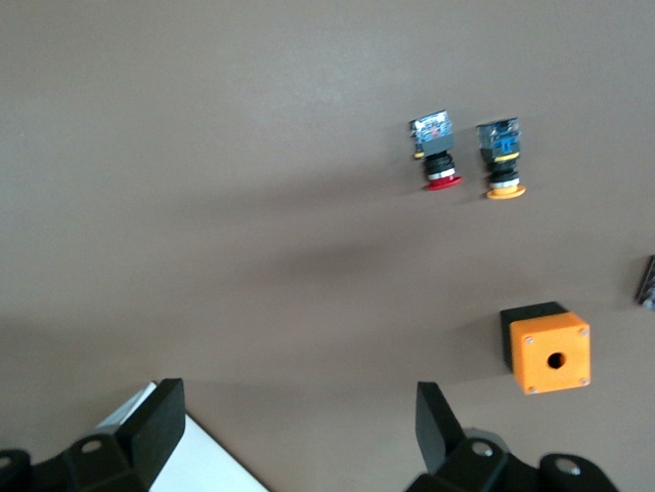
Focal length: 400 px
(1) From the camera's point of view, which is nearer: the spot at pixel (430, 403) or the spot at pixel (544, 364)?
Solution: the spot at pixel (430, 403)
